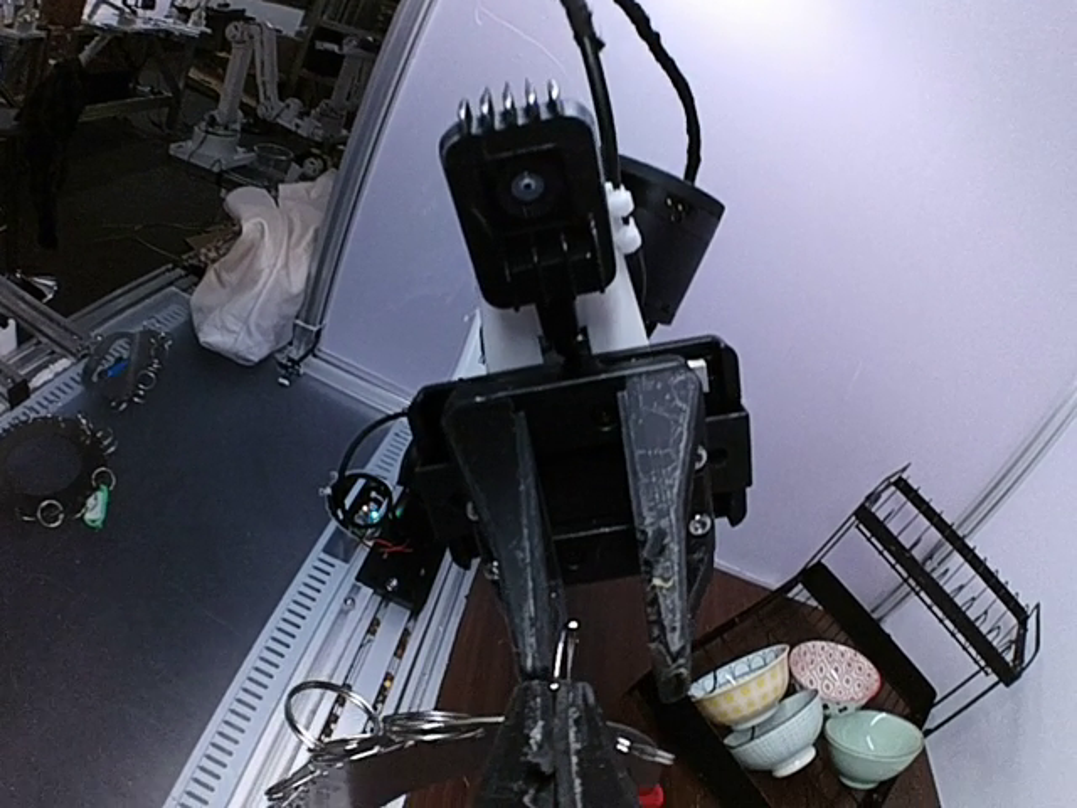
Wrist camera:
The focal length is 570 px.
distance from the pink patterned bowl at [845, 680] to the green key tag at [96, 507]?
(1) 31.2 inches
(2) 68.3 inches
1
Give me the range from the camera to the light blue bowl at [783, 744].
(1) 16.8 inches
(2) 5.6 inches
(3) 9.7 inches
1
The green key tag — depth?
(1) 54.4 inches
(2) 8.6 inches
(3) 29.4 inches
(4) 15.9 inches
4
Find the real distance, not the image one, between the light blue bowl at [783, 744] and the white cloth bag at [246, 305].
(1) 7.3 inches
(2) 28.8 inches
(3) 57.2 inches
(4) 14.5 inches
2
